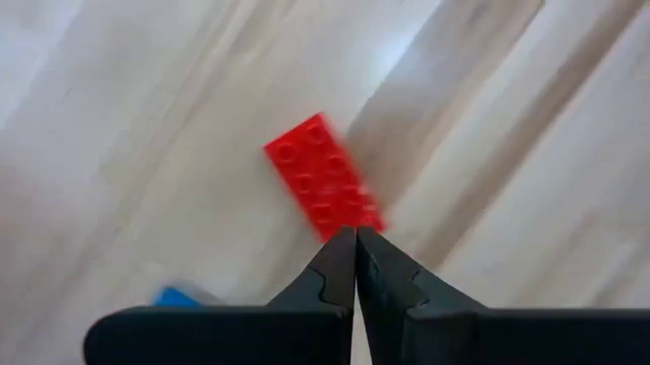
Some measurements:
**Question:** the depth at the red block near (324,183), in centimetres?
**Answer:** 16.1 cm

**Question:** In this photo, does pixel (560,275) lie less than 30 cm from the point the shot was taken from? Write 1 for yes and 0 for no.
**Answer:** 1

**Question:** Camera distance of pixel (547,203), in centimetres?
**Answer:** 18.8 cm

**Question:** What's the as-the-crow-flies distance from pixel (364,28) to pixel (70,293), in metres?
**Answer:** 0.204 m

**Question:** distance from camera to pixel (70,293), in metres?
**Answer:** 0.169 m

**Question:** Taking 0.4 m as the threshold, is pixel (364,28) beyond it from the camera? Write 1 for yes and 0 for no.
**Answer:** 0

